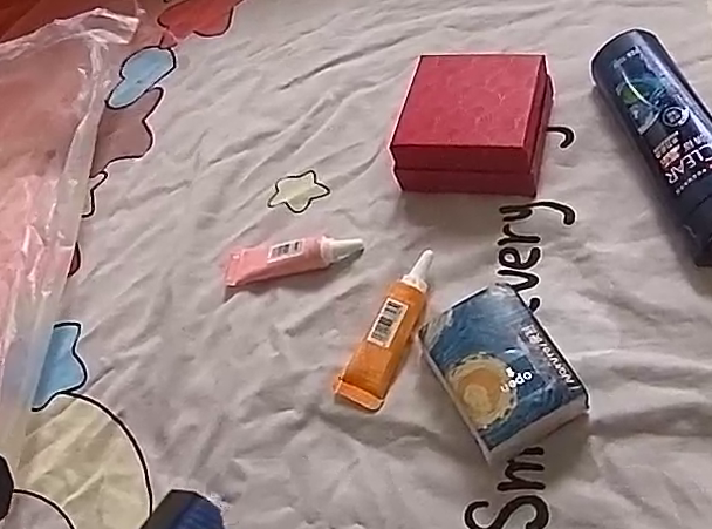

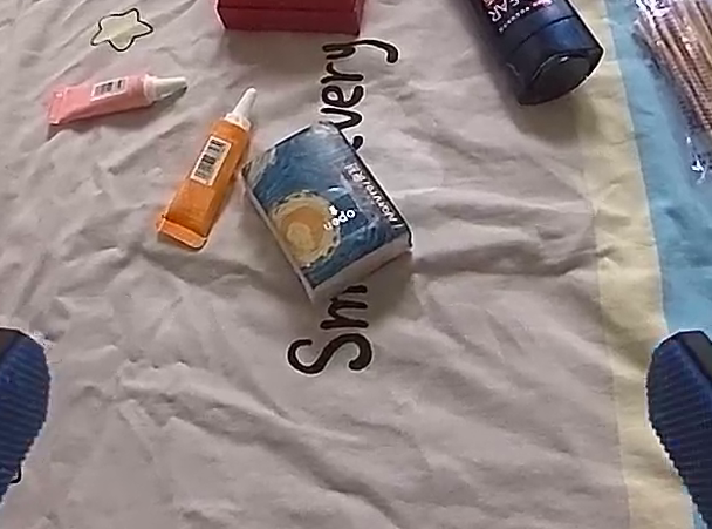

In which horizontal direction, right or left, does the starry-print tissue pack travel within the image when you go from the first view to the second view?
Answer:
Left.
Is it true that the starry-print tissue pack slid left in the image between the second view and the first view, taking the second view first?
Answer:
No.
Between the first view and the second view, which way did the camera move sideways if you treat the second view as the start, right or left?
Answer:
Left.
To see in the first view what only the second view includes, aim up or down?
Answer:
Down.
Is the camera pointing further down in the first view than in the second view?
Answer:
No.
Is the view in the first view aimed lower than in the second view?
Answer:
No.
